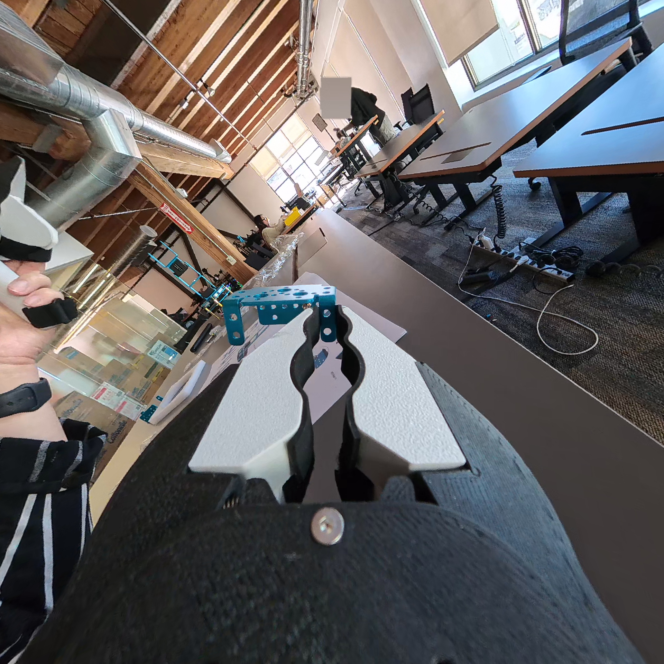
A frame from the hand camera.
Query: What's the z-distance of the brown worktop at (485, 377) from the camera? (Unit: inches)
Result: Estimated at 6.0 in.
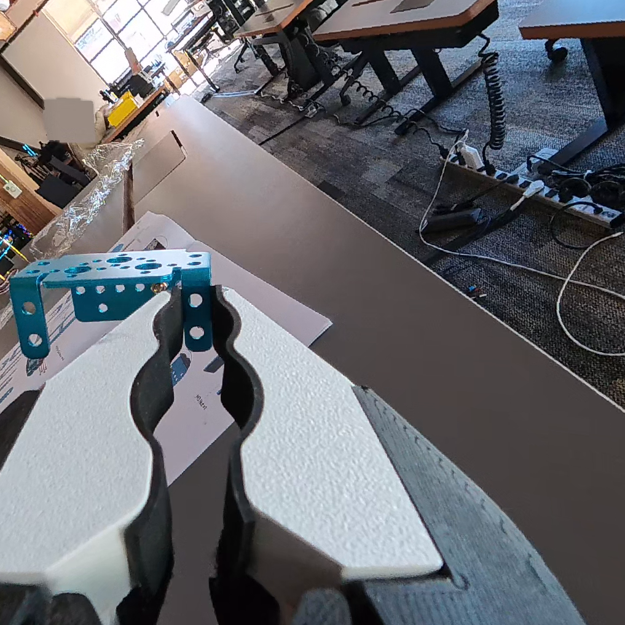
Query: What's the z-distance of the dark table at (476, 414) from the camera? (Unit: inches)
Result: Estimated at 6.4 in.
